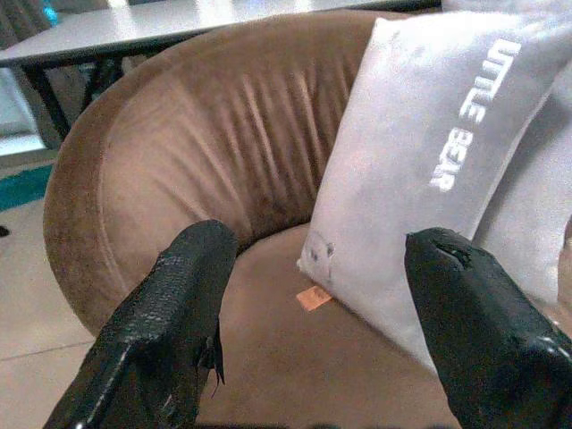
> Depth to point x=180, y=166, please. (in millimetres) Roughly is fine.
It's roughly 582 mm from the lens.
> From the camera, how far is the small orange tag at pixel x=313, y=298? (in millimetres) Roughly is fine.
577 mm from the camera.
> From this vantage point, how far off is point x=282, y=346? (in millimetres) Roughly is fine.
Around 522 mm.
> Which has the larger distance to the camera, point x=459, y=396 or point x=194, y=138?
Point x=194, y=138, I'd say.
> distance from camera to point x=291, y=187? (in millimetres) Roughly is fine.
Around 698 mm.
